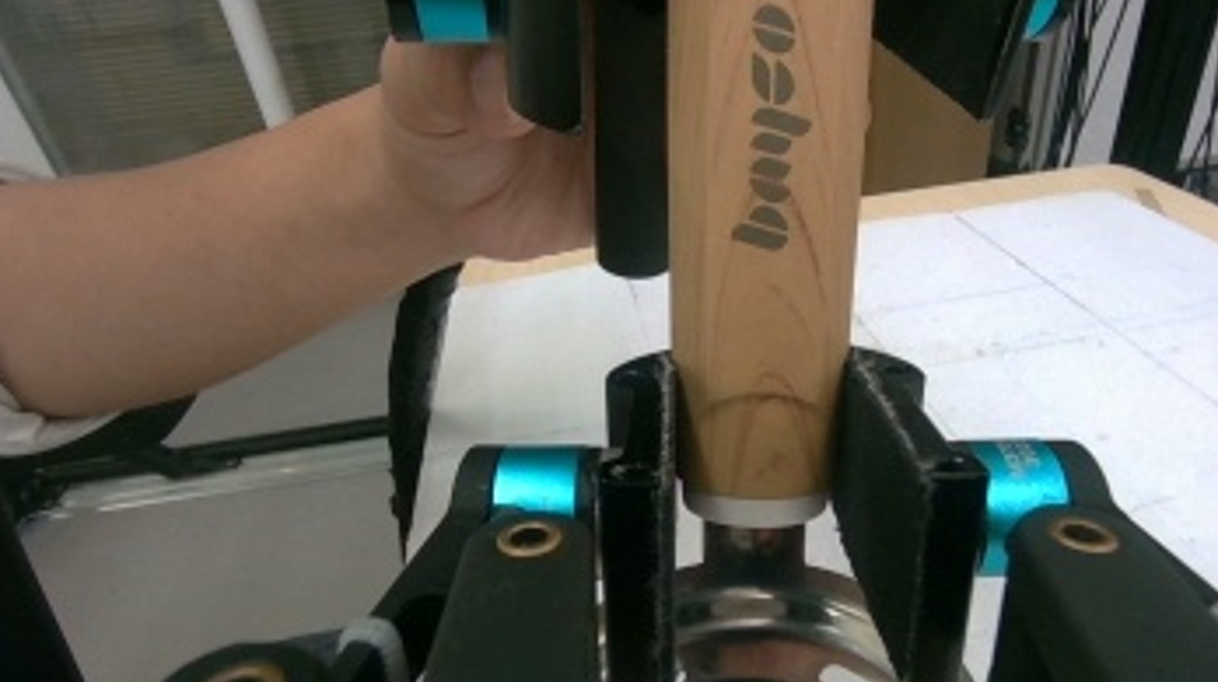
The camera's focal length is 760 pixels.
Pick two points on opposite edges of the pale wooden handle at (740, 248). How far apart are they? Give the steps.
Real size ~ 2.4 cm
Edges: (673, 248), (852, 248)
Size in pixels = 852 - 673 = 179 px
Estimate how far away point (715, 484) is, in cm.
11.2
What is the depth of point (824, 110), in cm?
9.3
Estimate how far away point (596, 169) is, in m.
0.210
